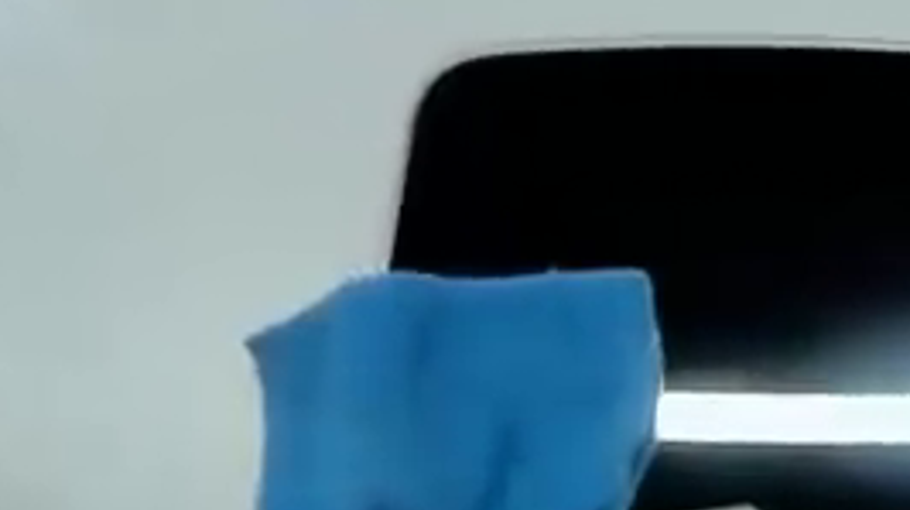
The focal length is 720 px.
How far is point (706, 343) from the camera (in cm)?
13.1
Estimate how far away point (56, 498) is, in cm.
18.9
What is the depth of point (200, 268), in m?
0.20
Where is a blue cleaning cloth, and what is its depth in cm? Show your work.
Location: (460, 429)
Opposite edges: (266, 446), (645, 459)
Size in the image = sqrt((645 - 266)^2 + (459 - 446)^2) = 379 px
Actual size: about 6.4 cm
Distance from the camera = focal length * actual size / size in the image = 720 * 6.4 / 379 = 12.2 cm
